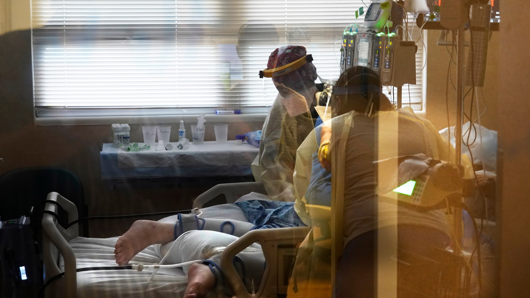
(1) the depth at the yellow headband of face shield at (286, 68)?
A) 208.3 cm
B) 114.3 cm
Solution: A
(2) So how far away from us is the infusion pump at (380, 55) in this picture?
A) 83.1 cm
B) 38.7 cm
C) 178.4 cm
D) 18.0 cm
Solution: C
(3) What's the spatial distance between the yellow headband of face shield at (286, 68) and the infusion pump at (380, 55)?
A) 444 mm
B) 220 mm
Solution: A
